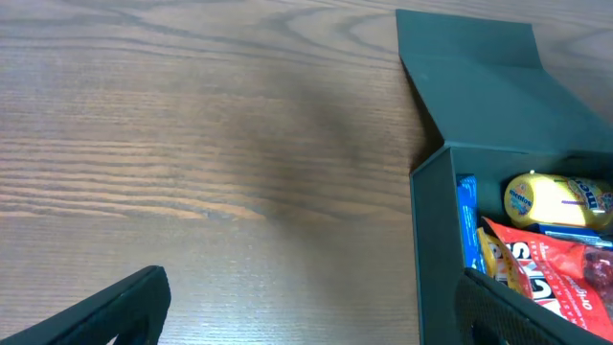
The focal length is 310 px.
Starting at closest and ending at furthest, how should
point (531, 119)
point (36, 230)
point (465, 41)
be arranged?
1. point (36, 230)
2. point (531, 119)
3. point (465, 41)

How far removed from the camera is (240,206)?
31.8 centimetres

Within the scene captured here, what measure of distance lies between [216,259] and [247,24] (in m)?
0.287

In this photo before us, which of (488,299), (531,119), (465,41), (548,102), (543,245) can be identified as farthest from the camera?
(465,41)

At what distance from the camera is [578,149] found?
29.0cm

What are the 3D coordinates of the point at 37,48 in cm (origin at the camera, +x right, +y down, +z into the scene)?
(-31.0, -14.2, 35.1)

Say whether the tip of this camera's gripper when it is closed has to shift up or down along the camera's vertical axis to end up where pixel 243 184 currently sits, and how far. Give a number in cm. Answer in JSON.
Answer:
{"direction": "up", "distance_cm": 2.2}

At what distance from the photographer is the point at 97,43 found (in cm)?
36.2

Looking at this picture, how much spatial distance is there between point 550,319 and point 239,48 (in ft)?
1.278

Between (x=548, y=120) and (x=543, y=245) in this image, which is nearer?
(x=543, y=245)

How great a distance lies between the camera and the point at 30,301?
0.890 feet

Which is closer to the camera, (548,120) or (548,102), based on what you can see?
(548,120)

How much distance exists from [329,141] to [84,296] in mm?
279

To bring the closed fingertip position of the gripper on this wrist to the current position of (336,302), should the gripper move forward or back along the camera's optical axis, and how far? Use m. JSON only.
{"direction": "forward", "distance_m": 0.202}

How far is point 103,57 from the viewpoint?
1.170ft

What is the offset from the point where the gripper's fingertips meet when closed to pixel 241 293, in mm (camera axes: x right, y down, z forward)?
(-62, 79, 196)

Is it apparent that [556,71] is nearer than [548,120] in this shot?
No

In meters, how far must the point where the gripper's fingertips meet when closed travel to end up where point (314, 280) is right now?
0.218

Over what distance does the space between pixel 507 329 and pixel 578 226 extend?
304 millimetres

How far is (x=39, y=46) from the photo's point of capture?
0.353 metres

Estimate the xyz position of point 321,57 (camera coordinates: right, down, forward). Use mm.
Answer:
(15, -144, 387)

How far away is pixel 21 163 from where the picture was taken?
309 millimetres

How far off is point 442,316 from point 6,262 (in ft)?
1.281

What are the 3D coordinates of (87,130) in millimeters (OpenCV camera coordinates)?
(-235, -45, 327)

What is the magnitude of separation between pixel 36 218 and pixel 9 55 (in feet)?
0.651

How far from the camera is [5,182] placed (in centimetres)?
30.1

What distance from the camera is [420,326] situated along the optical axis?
0.295 m
